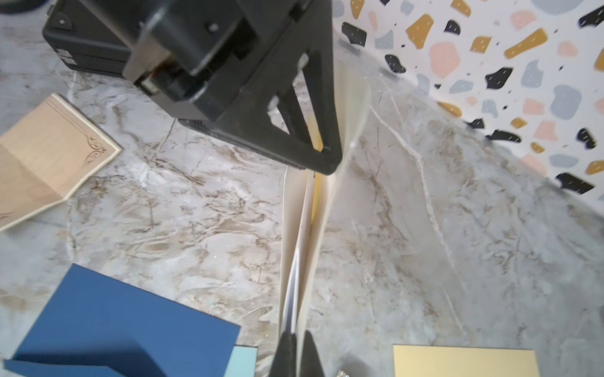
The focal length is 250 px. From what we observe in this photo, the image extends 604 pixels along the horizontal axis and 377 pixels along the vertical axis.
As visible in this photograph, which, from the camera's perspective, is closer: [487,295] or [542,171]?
[487,295]

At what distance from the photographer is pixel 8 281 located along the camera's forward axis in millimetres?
287

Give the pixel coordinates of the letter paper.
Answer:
(291, 289)

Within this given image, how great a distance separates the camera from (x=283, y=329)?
9.0cm

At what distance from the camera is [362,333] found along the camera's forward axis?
13.06 inches

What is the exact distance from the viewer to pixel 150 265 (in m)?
0.318

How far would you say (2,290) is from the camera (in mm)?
283

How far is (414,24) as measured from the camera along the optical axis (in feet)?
1.486

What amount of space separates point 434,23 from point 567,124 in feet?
0.880

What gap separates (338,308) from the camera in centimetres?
33.8

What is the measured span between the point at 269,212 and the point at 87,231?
234 mm

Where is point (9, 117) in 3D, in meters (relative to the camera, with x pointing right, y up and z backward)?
(-0.412, 0.092, -0.354)

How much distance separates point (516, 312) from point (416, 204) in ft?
0.679

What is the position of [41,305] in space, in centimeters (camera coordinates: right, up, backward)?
(-30.4, -12.7, -28.4)

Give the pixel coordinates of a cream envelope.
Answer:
(296,219)

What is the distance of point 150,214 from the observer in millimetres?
340

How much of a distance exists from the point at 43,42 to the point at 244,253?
1.474 feet

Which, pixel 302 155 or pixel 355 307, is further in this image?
pixel 355 307

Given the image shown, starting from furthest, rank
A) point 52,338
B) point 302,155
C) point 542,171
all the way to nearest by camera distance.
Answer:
point 542,171
point 52,338
point 302,155
